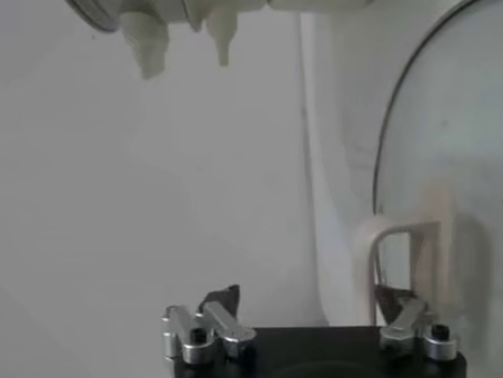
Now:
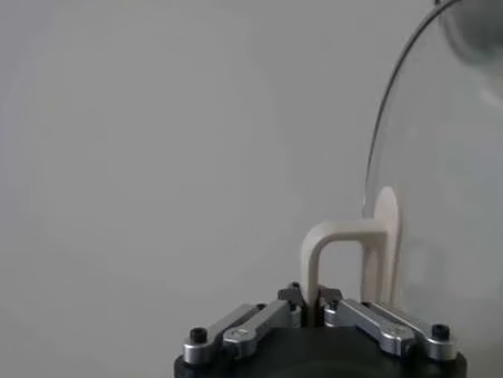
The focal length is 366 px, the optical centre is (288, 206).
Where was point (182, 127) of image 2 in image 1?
out of view
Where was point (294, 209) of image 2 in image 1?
[79, 214]
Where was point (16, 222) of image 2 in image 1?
out of view
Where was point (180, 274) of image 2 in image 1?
out of view
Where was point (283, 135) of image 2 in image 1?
[57, 137]
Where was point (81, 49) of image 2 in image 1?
out of view
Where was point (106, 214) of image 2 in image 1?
out of view
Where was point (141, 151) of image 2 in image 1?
out of view
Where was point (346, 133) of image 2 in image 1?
[124, 135]
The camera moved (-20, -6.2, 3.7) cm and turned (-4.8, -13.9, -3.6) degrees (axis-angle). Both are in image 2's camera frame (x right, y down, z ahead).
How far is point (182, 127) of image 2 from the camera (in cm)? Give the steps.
Same point in image 1: out of view, so can't triangulate
Estimated depth ≈ 59.8 cm
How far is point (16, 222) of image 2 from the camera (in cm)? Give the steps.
Same point in image 1: out of view, so can't triangulate
Estimated depth ≈ 68.6 cm
